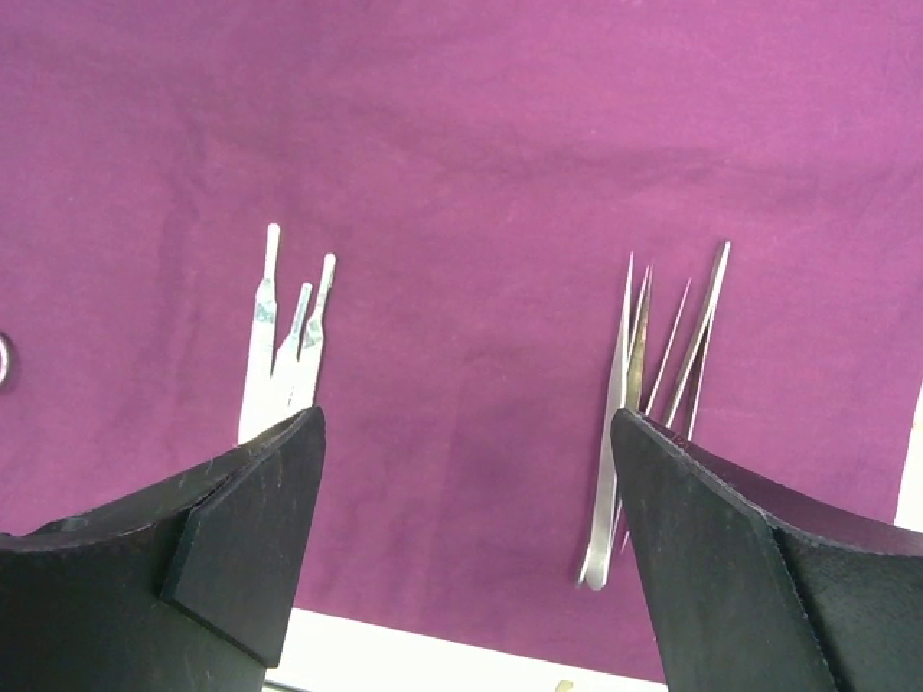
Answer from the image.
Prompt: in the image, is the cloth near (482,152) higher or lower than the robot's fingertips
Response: Higher.

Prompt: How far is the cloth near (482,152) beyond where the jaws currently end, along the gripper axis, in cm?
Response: 13.0 cm.

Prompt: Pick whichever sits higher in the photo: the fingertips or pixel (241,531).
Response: The fingertips.

